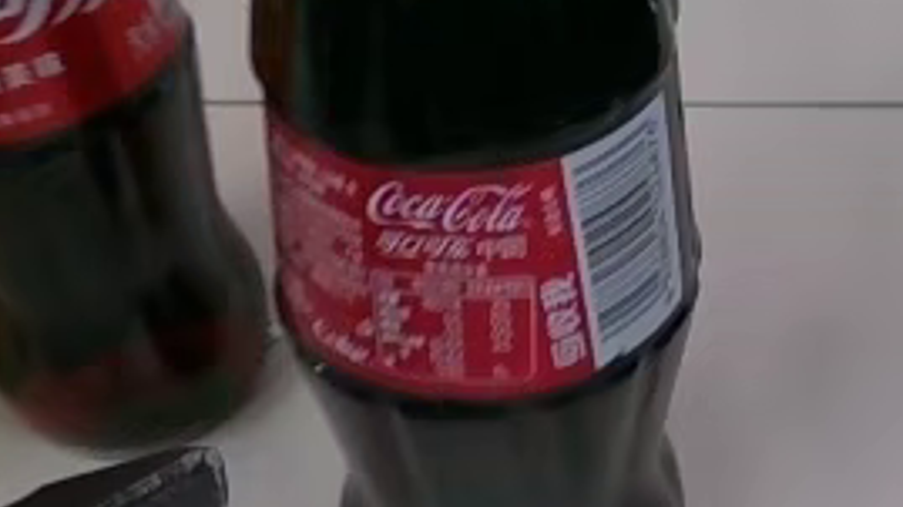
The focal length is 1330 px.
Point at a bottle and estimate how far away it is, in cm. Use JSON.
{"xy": [464, 1], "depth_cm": 13.7}
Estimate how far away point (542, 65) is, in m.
0.142
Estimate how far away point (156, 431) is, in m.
0.264
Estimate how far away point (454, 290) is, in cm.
15.6
